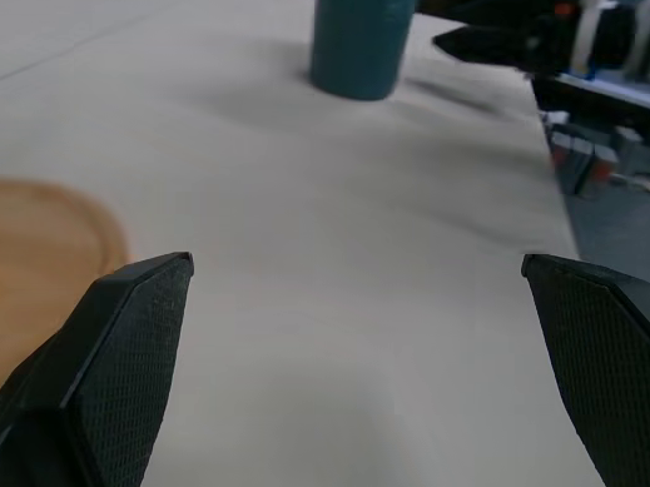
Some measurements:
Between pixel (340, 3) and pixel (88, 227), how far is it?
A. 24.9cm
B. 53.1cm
A. 24.9cm
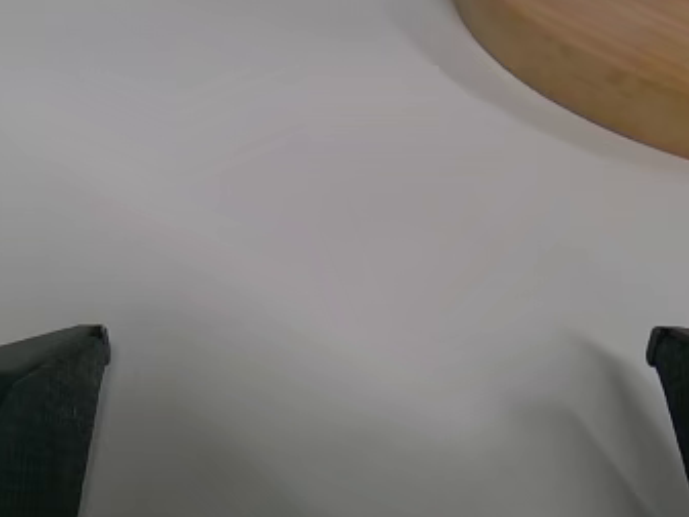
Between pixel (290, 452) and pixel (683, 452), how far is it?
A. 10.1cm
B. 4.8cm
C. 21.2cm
B. 4.8cm
